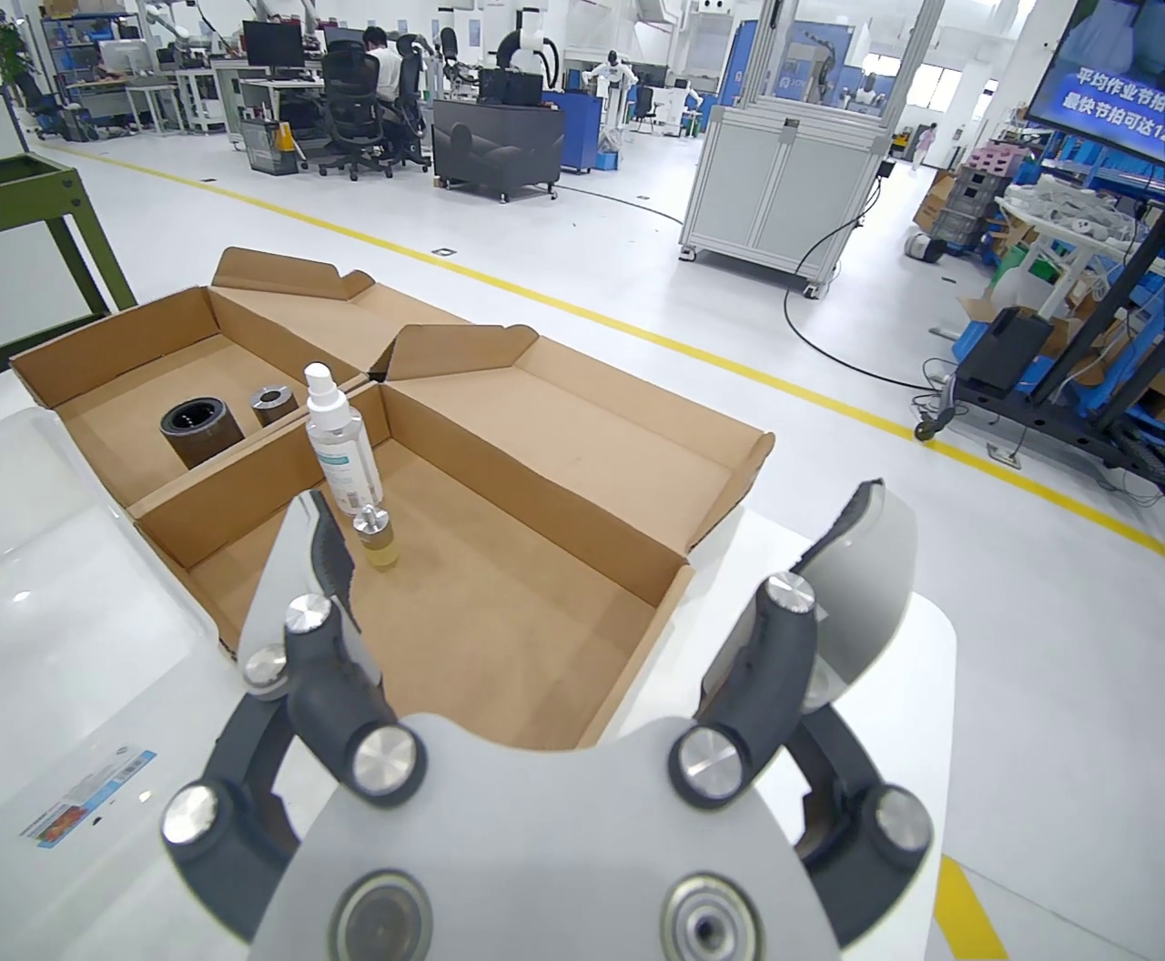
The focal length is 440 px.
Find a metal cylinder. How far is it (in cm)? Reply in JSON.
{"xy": [200, 429], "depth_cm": 34.4}
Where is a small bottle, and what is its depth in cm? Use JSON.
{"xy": [338, 435], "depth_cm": 32.1}
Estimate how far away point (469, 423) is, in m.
0.385
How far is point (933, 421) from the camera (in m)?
1.537
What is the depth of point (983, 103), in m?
4.253
